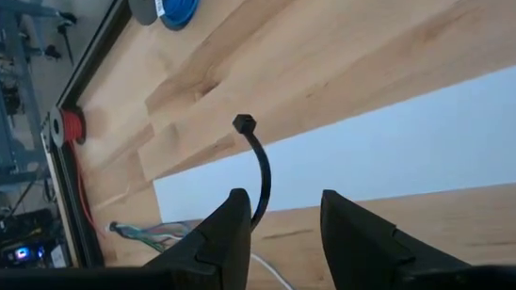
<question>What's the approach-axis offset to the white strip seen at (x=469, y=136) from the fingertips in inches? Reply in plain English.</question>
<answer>1.9 inches or so.</answer>
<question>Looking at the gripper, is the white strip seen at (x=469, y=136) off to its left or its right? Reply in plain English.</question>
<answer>I'd say right.</answer>
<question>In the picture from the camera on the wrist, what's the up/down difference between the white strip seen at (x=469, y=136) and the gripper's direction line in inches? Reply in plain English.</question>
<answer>About 0.4 inches up.</answer>
